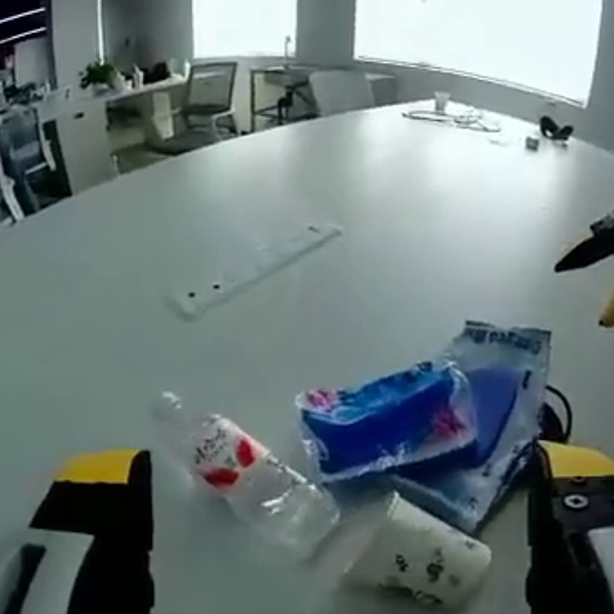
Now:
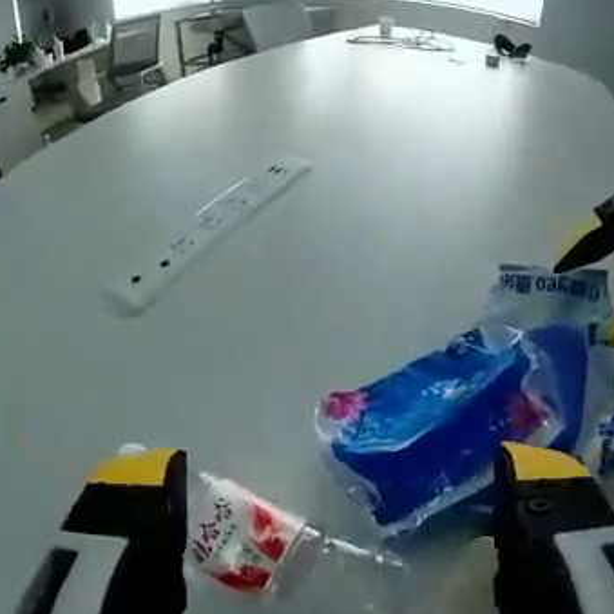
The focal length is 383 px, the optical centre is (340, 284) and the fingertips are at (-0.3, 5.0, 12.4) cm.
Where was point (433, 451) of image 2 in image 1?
[372, 432]
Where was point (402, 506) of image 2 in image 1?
[343, 463]
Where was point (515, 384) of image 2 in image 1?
[443, 399]
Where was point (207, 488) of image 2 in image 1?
[214, 421]
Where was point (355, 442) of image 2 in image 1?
[319, 412]
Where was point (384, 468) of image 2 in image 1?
[334, 435]
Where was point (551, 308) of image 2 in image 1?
[497, 356]
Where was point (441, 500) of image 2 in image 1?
[371, 466]
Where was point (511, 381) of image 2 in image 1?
[439, 395]
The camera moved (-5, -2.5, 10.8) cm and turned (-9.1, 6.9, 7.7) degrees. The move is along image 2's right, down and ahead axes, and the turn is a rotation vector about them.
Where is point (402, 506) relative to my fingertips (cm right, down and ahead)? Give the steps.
Match in image 1: (343, 463)
Lens distortion: too large to triangulate
Estimated depth ≈ 17.5 cm
Right of the camera ≈ 3.3 cm
Down from the camera ≈ 11.6 cm
Offset = (right, down, depth) − fingertips = (3.3, 11.6, 17.5) − (-0.3, 5.0, 12.4) = (3.6, 6.6, 5.1) cm
Would closing now pinch that exact spot? no
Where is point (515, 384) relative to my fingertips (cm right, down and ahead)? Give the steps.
Match in image 1: (443, 399)
Lens distortion: too large to triangulate
Estimated depth ≈ 20.5 cm
Right of the camera ≈ 10.4 cm
Down from the camera ≈ 5.9 cm
Offset = (right, down, depth) − fingertips = (10.4, 5.9, 20.5) − (-0.3, 5.0, 12.4) = (10.7, 0.9, 8.1) cm
Would closing now pinch that exact spot? no
